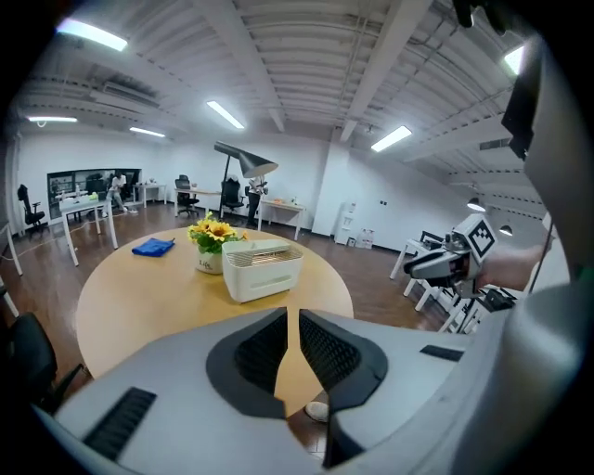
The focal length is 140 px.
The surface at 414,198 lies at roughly 324.6 cm from the camera.
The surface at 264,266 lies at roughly 30.5 cm from the camera.
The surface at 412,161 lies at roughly 298.2 cm from the camera.
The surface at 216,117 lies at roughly 250.1 cm from the camera.
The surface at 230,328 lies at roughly 6.6 cm from the camera.
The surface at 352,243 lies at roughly 347.2 cm from the camera.
